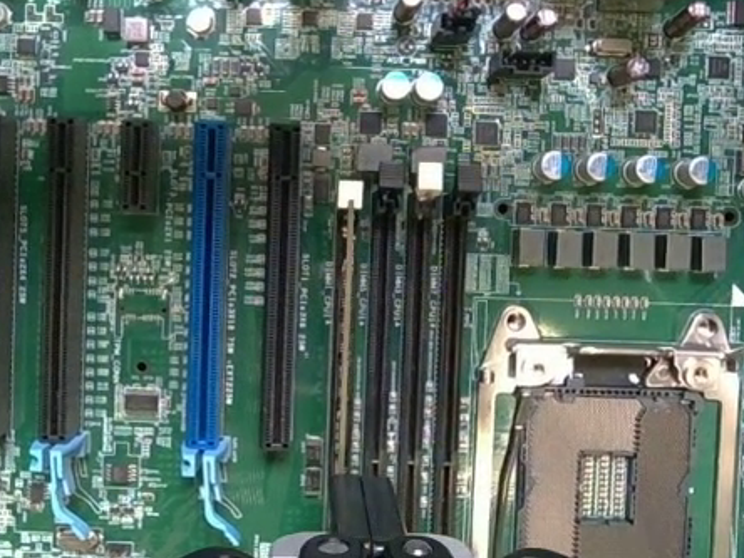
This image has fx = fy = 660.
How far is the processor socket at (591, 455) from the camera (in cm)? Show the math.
Actual span: about 7.9 cm
Opposite edges: (474, 450), (737, 463)
Apparent span = sqrt((737 - 474)^2 + (463 - 450)^2) = 263 px
Depth = focal length * actual span / apparent span = 660 * 7.9 / 263 = 19.8 cm
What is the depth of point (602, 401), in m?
0.191
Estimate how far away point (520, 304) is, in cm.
19.2
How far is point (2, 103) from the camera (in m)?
0.190
